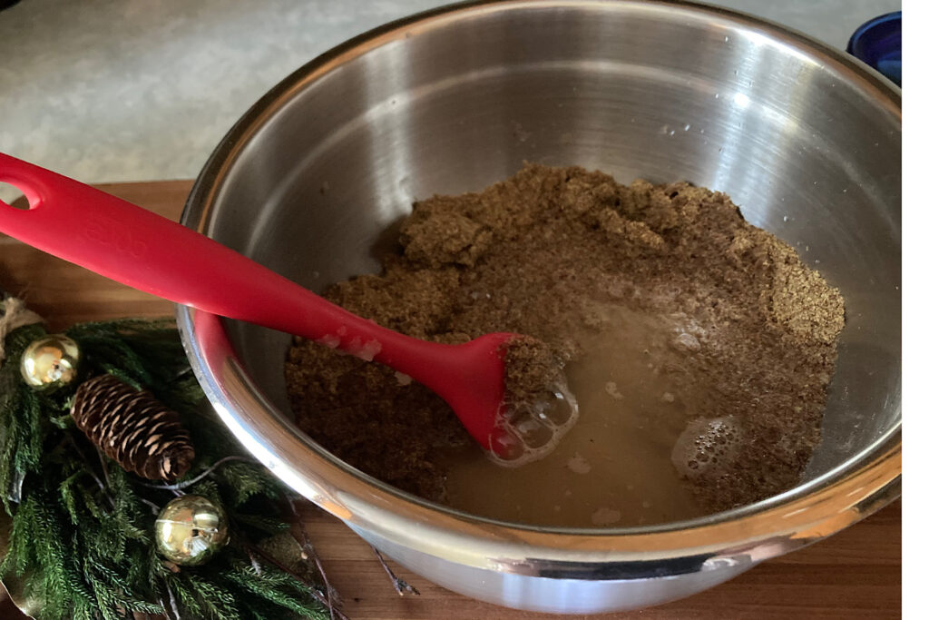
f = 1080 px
A grasp on the gold ornament ball at x=190, y=530 requires a jaw opening of about 27 mm.
The span of the pine cone from edge to edge is 29 mm.
Taking its longest dimension, the pine cone measures about 53 mm.
From where the picture was taken, the gold ornament ball at x=190, y=530 is about 395 mm away.
